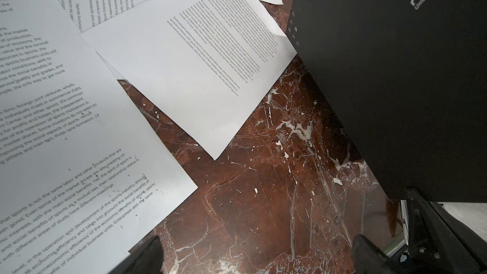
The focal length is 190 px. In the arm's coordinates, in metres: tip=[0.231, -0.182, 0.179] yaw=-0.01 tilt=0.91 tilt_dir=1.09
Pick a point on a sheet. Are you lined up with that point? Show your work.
Sheet: at (206, 57)
Where the gripper would land if it went straight down: (183, 222)
Offset right in the image ~ 0.011 m
Offset up in the image ~ 0.223 m
Image right, in the arm's axes = (cos(yaw), sin(yaw)) = (cos(-0.01), sin(-0.01)) = (1.000, -0.010)
Image up, in the arm's axes = (-sin(yaw), cos(yaw)) = (0.010, 1.000)
Move = offset right * image right + offset up * image up = 0.011 * (1.000, -0.010) + 0.223 * (0.010, 1.000) = (0.013, 0.223) m
Target = tip + move = (0.231, -0.182) + (0.013, 0.223) = (0.244, 0.041) m
Distance to move = sqrt(0.013**2 + 0.223**2) = 0.223 m
Lined up (within 0.02 m)? 0.223 >= 0.02, so no
